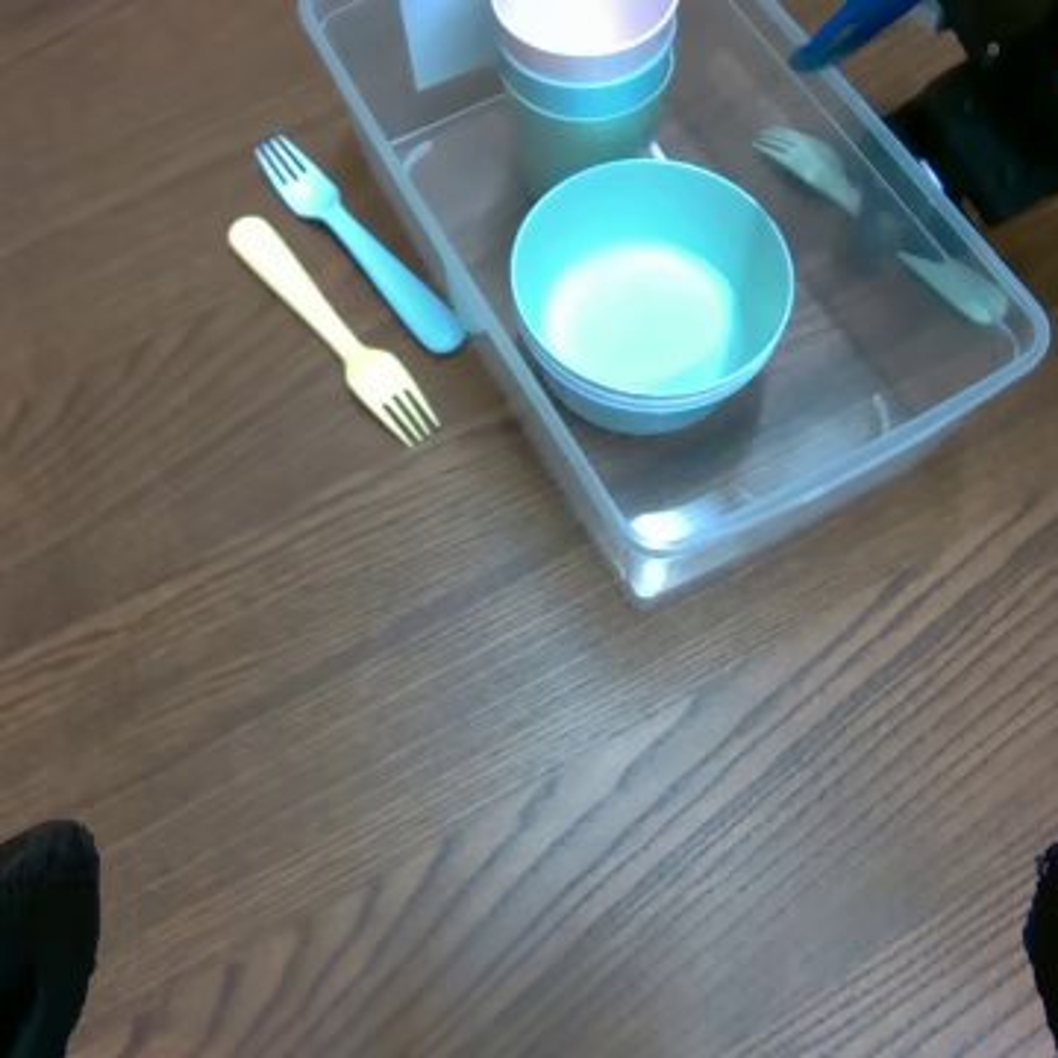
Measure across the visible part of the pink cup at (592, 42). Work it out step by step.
Real span: about 6.8 cm
Edge pixels: (501, 42), (668, 42)
Span in pixels = 668 - 501 = 167 px
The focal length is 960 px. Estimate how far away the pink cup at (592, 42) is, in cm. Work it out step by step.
Distance from the camera = focal length * real span / span in pixels = 960 * 6.8 / 167 = 39.1 cm
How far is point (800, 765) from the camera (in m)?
0.393
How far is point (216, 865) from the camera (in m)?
0.382
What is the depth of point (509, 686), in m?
0.406
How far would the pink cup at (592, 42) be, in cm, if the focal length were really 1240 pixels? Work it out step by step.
Distance from the camera = focal length * real span / span in pixels = 1240 * 6.8 / 167 = 50.5 cm
